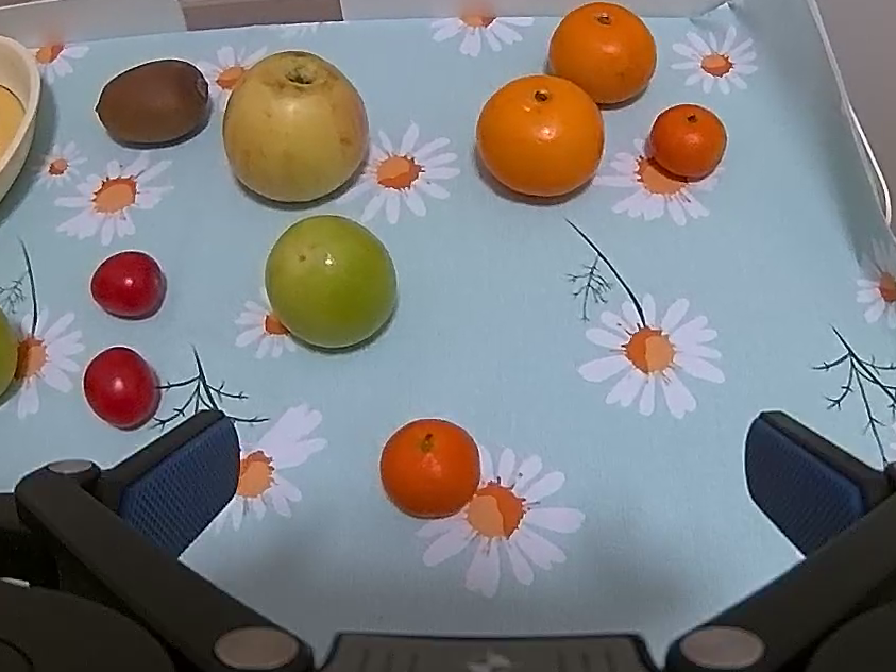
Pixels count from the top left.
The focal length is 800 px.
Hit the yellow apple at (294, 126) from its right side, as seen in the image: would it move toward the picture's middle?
no
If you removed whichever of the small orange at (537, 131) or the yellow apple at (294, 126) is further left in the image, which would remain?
the small orange
